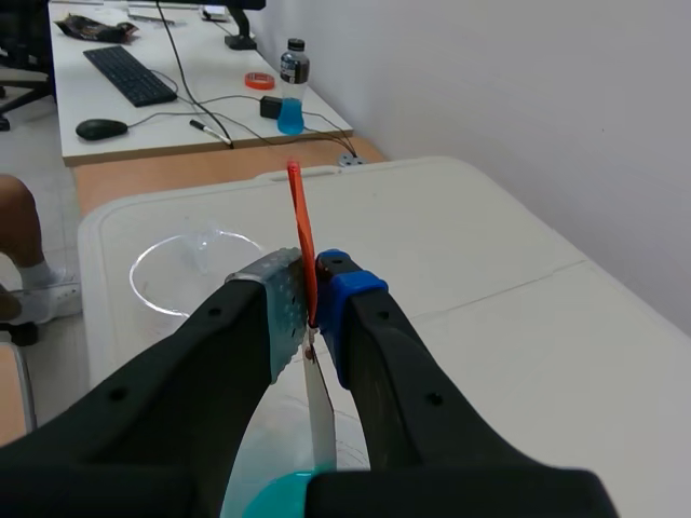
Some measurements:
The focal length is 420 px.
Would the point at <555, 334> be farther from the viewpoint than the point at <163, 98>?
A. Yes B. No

B

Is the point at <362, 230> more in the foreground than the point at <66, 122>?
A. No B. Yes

B

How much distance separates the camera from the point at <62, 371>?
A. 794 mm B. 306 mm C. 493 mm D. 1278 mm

D

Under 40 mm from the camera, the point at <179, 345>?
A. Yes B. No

B

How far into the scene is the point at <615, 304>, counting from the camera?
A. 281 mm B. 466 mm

B

